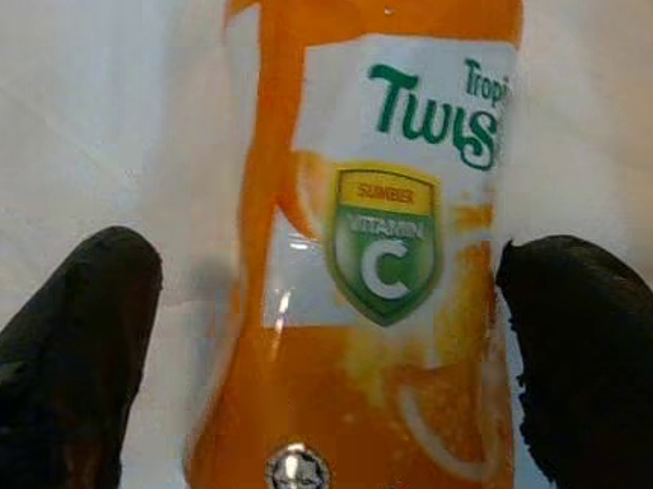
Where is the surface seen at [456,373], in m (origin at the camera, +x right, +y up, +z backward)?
(0.019, -0.018, -0.091)

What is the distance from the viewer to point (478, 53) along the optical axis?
0.094m

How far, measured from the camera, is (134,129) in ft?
0.432

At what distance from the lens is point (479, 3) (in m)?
0.094

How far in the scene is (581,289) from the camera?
86 millimetres

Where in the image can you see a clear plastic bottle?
(373, 277)

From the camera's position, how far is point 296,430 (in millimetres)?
83

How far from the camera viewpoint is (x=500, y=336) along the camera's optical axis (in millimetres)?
94

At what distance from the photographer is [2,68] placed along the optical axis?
0.133 meters

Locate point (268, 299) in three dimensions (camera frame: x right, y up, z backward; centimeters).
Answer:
(-0.8, -0.7, -8.5)

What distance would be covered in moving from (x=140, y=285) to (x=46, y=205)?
0.181 feet

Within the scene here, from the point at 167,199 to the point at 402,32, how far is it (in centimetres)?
6.6

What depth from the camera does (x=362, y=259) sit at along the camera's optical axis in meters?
0.088

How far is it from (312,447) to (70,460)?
0.032 m

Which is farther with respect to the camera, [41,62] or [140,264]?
[41,62]

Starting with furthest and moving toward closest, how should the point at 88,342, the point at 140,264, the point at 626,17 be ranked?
the point at 626,17 → the point at 140,264 → the point at 88,342

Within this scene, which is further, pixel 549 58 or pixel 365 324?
pixel 549 58

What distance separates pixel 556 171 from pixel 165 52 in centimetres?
8.5
